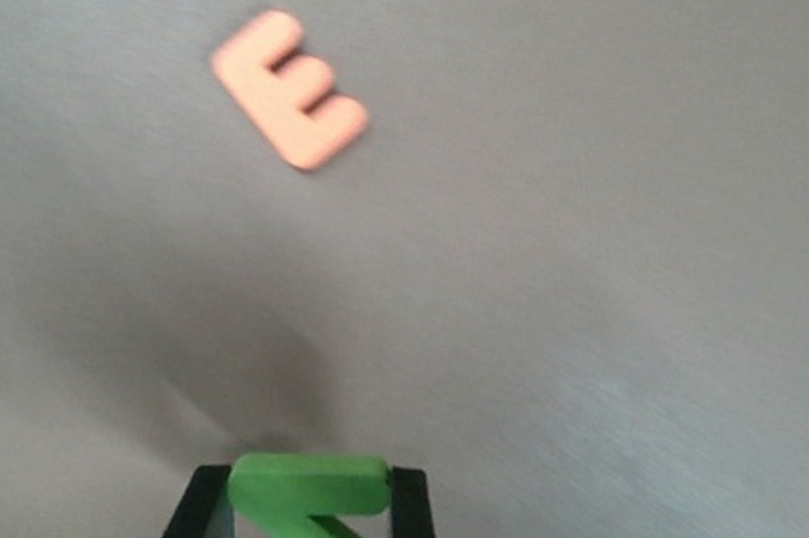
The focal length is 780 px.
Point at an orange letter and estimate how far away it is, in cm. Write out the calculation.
Location: (308, 127)
Edge pixels: (243, 30), (339, 152)
Apparent size = sqrt((339 - 243)^2 + (152 - 30)^2) = 155 px
Actual size ≈ 3.4 cm
Distance = focal length * actual size / apparent size = 780 * 3.4 / 155 = 17.1 cm
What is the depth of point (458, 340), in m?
0.19
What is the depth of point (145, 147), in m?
0.18
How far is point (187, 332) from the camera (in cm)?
18.2
